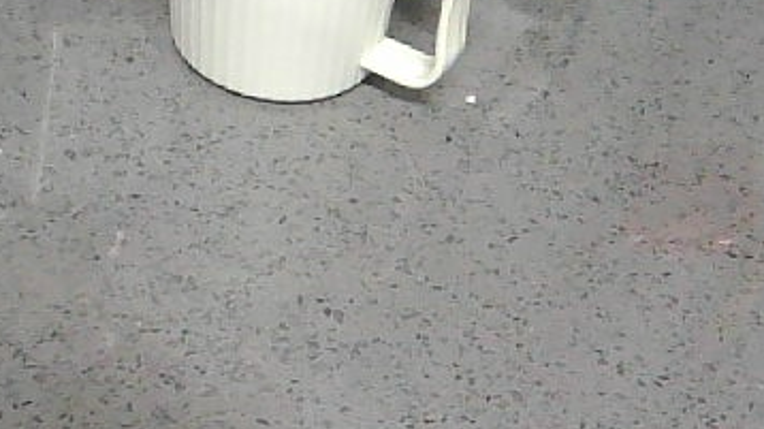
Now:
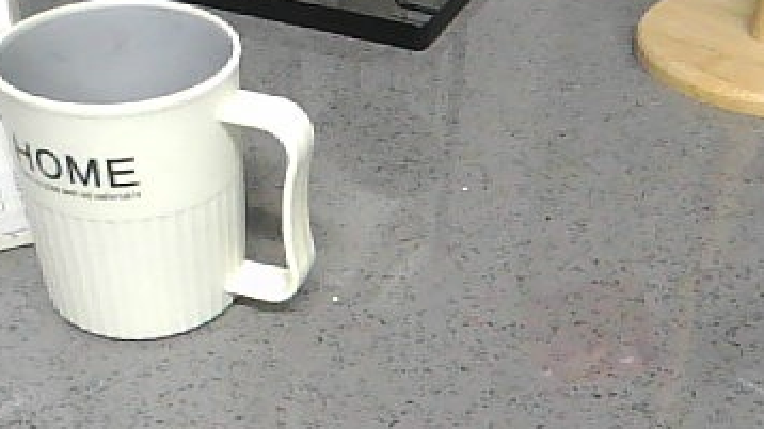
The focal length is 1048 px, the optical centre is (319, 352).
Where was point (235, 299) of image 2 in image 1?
[367, 77]
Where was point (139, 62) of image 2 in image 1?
out of view
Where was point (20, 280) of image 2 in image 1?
[142, 11]
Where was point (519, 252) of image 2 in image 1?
[674, 91]
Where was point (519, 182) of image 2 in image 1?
[686, 17]
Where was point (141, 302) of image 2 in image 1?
[273, 56]
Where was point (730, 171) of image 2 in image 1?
out of view
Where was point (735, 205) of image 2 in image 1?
out of view
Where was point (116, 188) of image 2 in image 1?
out of view
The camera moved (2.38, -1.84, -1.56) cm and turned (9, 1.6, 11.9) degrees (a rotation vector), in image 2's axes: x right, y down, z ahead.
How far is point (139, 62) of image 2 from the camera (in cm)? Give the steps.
Same point in image 1: out of view, so can't triangulate
Depth by eye: about 38.6 cm
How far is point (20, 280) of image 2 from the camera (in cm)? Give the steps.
Same point in image 1: (142, 11)
Lens distortion: small
With the camera's turn undone = (142, 11) rotated by (-9, -1.6, -11.9) degrees = (71, 228)
Shift in y = 228 - 280 = -52 px
Pixels from centre = 228 - 352 = -124 px
Depth = (focal length * move down - pixels from centre * move ahead) / shift = (1048 * (-1.84) - (-124) * (-1.56)) / (-52) = (-1928.32 - 193.44) / (-52) = -2121.76 / (-52) = 40.8 cm
